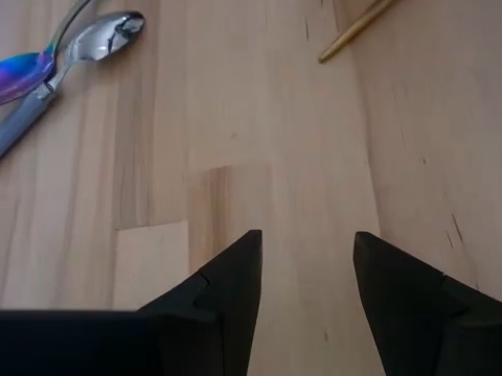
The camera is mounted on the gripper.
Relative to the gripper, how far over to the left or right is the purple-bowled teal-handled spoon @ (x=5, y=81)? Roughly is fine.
180 millimetres left
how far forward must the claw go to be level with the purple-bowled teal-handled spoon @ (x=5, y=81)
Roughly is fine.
118 millimetres
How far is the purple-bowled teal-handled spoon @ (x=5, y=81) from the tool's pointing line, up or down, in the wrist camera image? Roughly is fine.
48 millimetres up
